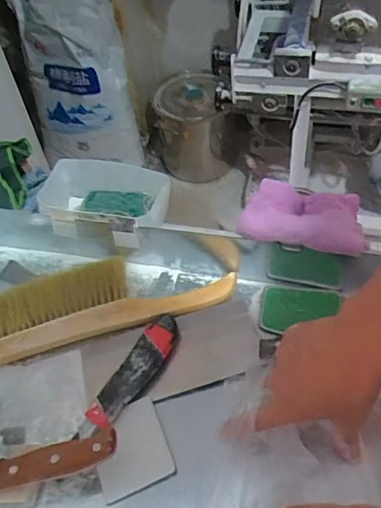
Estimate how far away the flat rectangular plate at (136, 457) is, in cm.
51.2
